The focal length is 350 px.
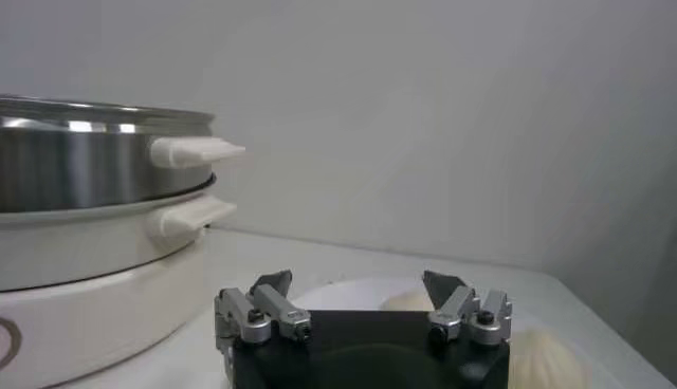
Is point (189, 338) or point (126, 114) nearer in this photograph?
point (126, 114)

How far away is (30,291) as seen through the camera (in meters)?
0.239

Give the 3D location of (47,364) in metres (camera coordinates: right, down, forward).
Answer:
(-0.220, 0.125, 0.256)

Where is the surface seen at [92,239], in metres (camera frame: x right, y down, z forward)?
(-0.186, 0.032, 0.256)

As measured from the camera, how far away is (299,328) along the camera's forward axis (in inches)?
5.66

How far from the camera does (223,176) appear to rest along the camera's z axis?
657mm

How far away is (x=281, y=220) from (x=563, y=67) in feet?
1.741

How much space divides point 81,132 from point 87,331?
154mm

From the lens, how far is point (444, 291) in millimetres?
190

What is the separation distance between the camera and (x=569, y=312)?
48.7 cm

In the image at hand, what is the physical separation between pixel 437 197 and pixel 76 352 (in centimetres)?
51.4

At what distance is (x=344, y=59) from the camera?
0.581m

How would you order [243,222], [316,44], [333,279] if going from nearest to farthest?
[333,279], [316,44], [243,222]

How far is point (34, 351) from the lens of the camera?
0.248m

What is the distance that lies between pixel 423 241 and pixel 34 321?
52.5cm

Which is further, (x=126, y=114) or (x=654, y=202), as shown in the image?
(x=654, y=202)

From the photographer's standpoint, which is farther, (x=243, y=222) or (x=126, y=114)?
(x=243, y=222)

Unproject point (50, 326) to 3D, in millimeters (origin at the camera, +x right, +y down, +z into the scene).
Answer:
(-212, 94, 249)

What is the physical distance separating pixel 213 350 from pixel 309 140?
0.381m

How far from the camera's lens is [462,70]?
0.553 meters

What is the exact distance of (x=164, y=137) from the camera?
0.282 metres

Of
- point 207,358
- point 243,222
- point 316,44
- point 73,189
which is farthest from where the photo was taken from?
point 243,222

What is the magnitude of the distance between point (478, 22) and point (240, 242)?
1.763 ft
